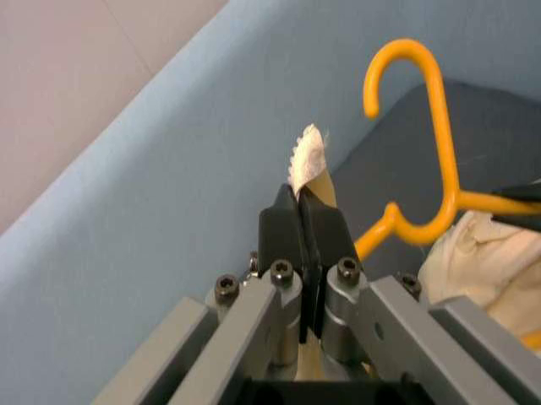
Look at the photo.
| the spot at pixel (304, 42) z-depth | 54.1 centimeters |
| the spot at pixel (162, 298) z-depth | 59.4 centimeters |
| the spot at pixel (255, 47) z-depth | 50.1 centimeters |
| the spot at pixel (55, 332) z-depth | 48.5 centimeters |
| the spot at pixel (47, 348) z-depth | 49.0 centimeters |
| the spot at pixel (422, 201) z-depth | 57.7 centimeters |
